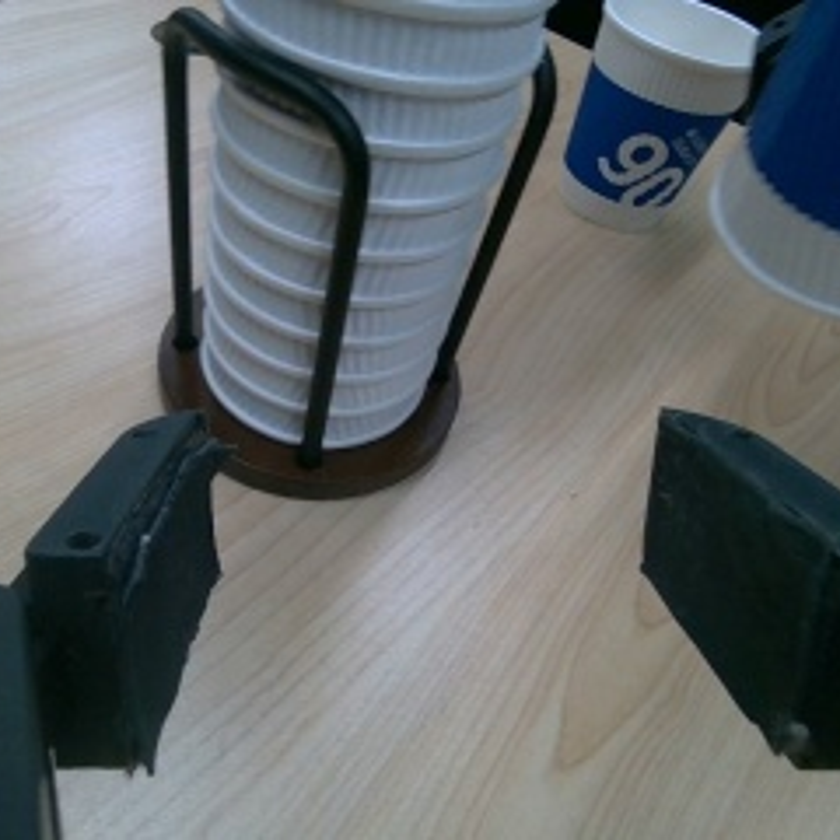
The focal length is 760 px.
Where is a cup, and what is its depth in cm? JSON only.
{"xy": [673, 54], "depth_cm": 31.9}
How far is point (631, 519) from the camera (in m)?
0.263
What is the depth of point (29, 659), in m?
0.061
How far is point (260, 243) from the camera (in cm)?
19.6
